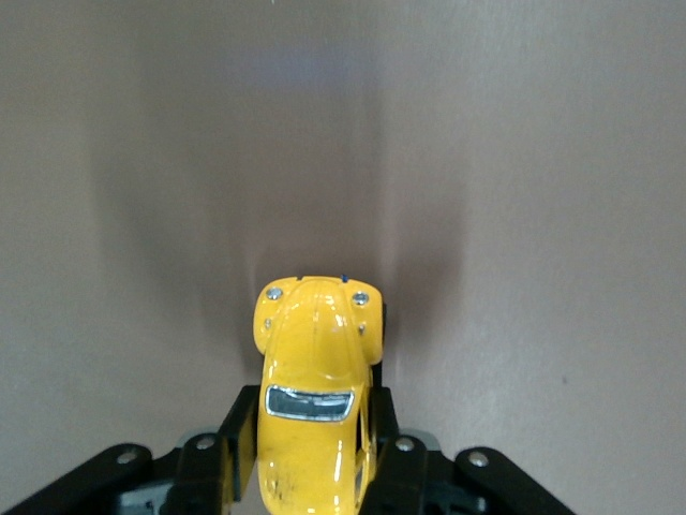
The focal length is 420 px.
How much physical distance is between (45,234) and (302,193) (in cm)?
10.5

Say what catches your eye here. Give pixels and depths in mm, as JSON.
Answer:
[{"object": "yellow beetle car", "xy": [316, 402], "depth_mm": 131}]

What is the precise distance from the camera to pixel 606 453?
15.5 centimetres

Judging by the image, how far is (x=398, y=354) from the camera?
0.156 m

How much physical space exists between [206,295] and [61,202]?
0.067 metres

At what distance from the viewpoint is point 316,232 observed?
0.493 feet

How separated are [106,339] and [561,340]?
17.7cm

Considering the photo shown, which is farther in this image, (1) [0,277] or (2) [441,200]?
(1) [0,277]

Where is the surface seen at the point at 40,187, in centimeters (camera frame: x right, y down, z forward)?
(-11.8, -2.8, 15.9)

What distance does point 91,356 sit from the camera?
171 mm

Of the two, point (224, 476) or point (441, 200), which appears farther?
point (441, 200)

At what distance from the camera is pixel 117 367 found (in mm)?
171

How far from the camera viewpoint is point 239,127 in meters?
0.146

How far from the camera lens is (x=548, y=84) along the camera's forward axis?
0.132 m

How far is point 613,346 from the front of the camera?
0.481 feet

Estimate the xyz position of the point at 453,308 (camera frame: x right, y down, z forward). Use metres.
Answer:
(0.039, 0.018, 0.150)

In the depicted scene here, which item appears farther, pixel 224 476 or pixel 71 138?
pixel 71 138

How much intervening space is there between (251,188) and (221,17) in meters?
0.058
